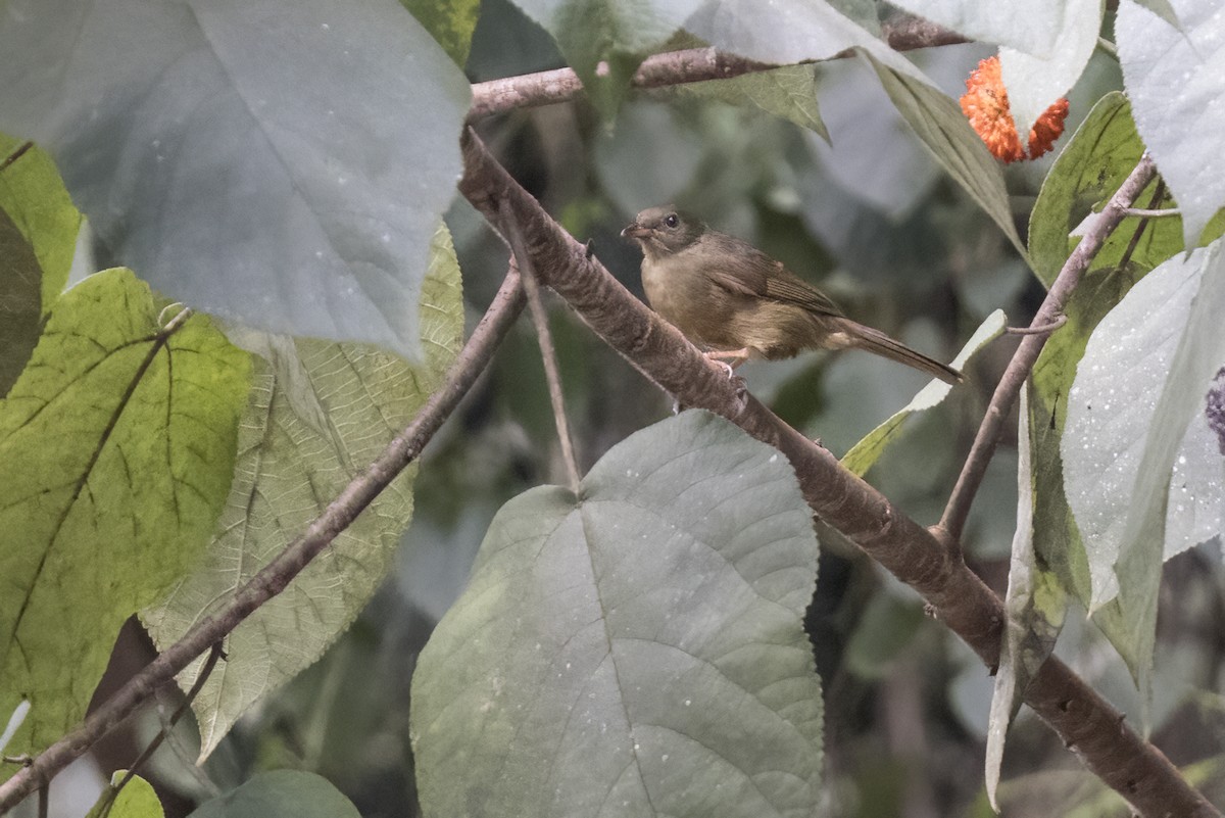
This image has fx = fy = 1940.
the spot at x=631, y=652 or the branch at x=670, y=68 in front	the spot at x=631, y=652
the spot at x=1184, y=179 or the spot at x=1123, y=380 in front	the spot at x=1184, y=179
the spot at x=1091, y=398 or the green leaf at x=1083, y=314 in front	the spot at x=1091, y=398
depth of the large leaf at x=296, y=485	0.677 metres
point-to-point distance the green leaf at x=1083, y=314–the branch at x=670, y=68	0.191 metres
